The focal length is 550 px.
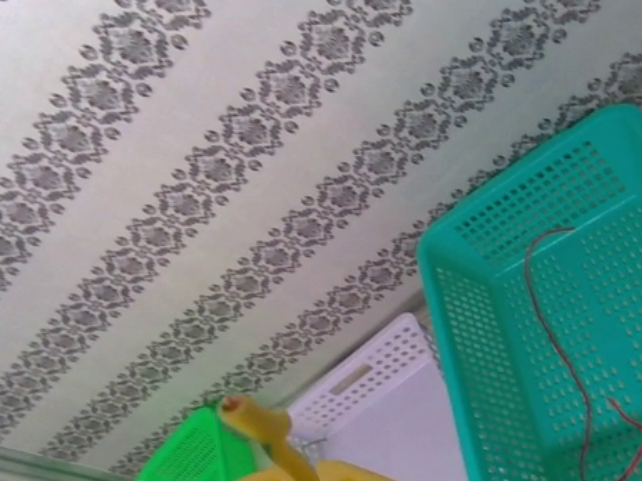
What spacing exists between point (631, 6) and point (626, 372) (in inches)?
13.56

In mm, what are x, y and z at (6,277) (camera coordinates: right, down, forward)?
(-385, 45, 652)

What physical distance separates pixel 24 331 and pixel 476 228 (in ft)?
1.976

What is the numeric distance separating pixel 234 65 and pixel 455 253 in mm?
325

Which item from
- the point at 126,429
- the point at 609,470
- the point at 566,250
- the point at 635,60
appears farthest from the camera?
the point at 126,429

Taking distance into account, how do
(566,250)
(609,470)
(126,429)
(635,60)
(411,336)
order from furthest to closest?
(126,429)
(411,336)
(566,250)
(635,60)
(609,470)

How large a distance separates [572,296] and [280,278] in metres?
0.347

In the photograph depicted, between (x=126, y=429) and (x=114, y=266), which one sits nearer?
(x=114, y=266)

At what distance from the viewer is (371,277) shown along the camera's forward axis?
0.730 m

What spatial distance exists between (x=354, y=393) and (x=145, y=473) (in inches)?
17.30

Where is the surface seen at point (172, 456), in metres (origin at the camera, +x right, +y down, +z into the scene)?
(-0.252, 0.366, 0.890)

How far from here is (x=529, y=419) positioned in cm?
54.0

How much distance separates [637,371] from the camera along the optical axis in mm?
501

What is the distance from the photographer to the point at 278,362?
2.727 feet

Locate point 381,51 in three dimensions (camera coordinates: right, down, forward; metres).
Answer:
(0.057, -0.177, 0.528)

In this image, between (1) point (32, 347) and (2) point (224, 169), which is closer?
(2) point (224, 169)

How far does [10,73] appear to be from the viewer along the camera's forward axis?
0.497 meters

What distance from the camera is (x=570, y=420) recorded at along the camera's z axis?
521 mm

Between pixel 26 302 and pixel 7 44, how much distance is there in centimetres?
33.8

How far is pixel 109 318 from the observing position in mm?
722

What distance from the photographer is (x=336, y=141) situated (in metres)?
0.587

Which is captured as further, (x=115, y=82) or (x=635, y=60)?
(x=635, y=60)

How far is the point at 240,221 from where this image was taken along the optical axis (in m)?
0.641
